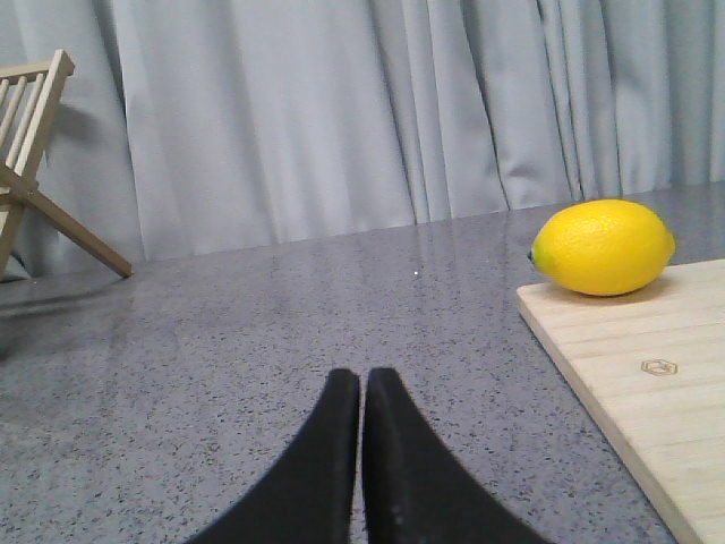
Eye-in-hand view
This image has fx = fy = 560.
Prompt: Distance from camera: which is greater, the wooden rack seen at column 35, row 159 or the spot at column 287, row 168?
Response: the spot at column 287, row 168

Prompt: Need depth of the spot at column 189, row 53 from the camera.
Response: 0.677 m

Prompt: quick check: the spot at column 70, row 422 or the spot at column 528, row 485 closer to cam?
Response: the spot at column 528, row 485

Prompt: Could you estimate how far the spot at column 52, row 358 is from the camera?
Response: 0.479 m

